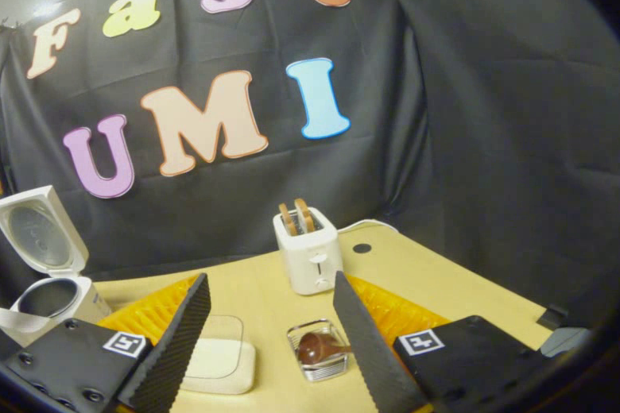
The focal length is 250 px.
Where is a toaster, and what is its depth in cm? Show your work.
Location: (308, 252)
Edges: (282, 254), (337, 237)
Span in pixels = √((337 − 282)² + (254 − 237)²) = 58 px
Actual span ≈ 12.4 cm
Depth = focal length × actual span ÷ span in pixels = 250 × 12.4 ÷ 58 = 53.4 cm
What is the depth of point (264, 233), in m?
0.877
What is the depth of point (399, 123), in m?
0.868
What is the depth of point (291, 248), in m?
0.515
